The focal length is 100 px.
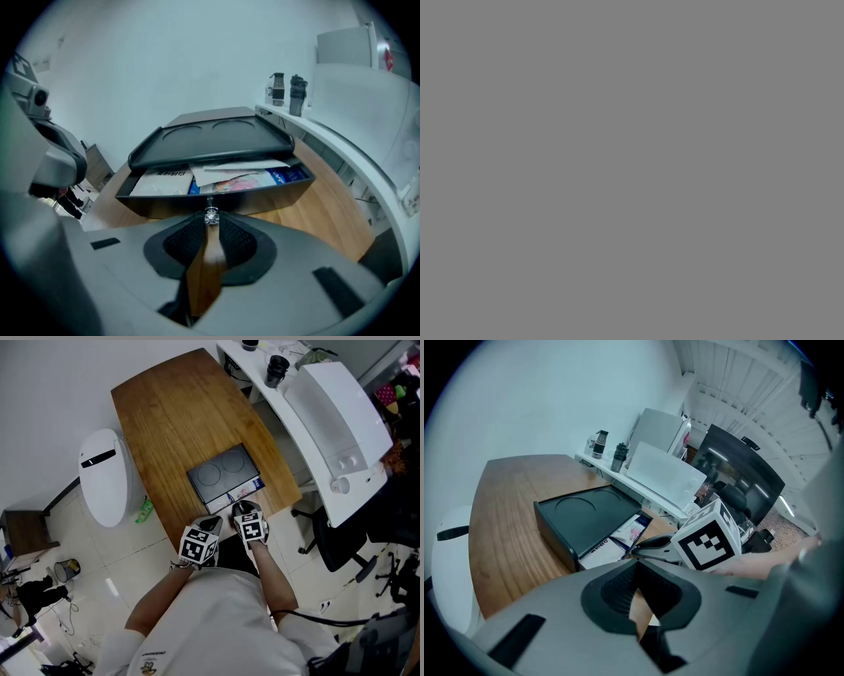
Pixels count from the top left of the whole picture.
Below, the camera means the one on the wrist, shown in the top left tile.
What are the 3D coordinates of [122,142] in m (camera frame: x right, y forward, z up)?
(-1.131, 0.995, 0.295)

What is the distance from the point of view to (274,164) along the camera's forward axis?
5.06 inches

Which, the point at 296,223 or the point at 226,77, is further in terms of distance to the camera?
the point at 226,77

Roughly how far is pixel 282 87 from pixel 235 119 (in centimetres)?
70.3

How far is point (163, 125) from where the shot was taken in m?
0.883

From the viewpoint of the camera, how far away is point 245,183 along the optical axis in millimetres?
122

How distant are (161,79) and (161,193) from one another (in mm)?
966

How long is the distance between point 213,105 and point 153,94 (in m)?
0.546

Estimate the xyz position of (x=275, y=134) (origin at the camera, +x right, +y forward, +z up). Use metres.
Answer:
(0.102, 0.139, 0.050)

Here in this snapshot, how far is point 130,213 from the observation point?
0.141 metres

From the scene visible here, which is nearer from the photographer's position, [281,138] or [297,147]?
[281,138]

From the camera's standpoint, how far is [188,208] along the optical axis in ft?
0.379

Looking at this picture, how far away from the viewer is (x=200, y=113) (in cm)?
71.8

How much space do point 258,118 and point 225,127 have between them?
0.273 feet

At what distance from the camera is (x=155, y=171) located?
0.144 m

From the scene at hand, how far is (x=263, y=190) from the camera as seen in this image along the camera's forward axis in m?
0.103

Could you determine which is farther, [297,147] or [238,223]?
[297,147]
